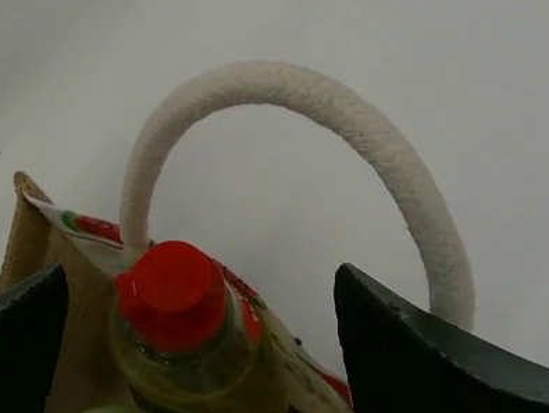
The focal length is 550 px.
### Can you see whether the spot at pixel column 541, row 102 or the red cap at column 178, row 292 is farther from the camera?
spot at pixel column 541, row 102

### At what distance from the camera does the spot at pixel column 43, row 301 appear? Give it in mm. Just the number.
122

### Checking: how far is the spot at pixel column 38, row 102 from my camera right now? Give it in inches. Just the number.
15.9

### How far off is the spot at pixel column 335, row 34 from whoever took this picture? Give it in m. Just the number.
0.437

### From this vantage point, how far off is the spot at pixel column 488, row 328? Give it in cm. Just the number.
35.0

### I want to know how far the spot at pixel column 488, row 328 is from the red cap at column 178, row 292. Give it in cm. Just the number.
26.4

